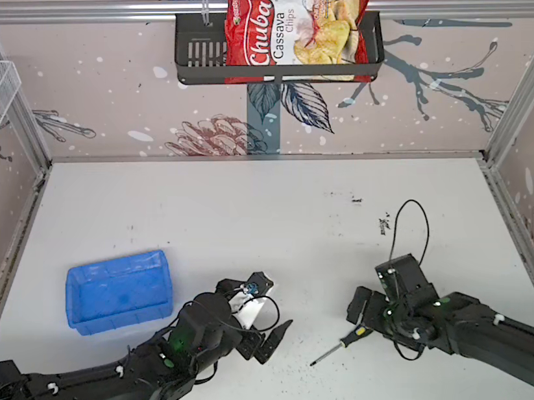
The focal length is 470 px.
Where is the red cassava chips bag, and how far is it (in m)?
(265, 25), 0.890 m
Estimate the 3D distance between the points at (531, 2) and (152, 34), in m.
0.783
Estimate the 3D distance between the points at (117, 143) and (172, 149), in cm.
14.5
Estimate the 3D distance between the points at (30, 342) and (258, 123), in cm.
71.2
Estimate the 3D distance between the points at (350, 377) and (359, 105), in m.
0.641
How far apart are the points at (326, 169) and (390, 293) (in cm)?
56.6
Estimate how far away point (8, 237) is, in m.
1.139
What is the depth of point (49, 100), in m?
1.139
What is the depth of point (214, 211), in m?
1.105
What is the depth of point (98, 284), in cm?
99.3
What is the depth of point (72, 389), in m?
0.506
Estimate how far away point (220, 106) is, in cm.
116.1
